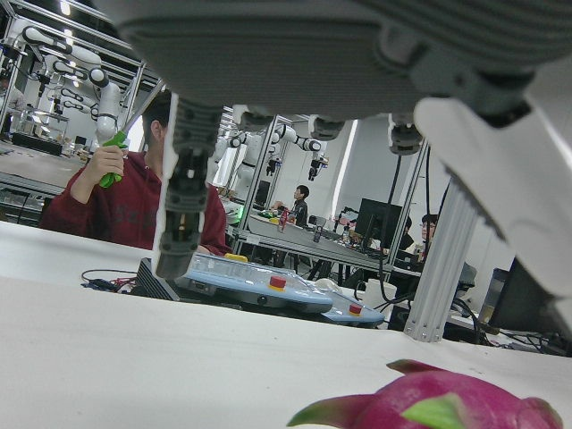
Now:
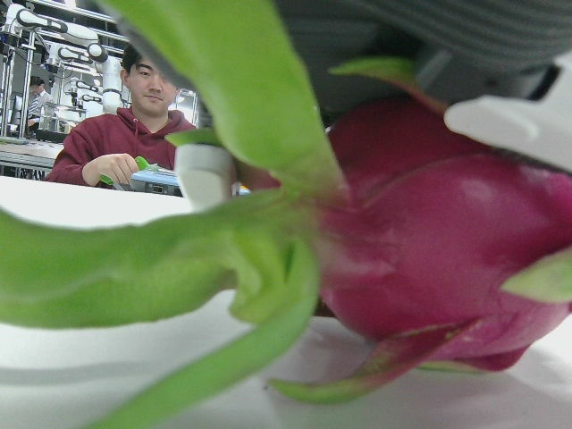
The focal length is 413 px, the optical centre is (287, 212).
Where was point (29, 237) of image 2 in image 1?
out of view
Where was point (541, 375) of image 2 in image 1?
out of view
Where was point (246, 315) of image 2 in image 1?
out of view
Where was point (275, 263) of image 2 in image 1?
out of view
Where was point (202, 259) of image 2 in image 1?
out of view
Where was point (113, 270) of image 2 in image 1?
out of view
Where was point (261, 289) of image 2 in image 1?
out of view
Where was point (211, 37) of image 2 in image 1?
out of view
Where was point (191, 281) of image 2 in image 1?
out of view
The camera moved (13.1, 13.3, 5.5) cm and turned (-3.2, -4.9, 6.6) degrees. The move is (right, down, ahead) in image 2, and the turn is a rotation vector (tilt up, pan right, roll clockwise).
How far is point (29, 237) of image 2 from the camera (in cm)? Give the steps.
In image 1: out of view, so can't triangulate
Estimated depth ≈ 8.9 cm
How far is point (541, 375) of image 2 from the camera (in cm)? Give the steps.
In image 1: out of view, so can't triangulate
Estimated depth ≈ 15.7 cm
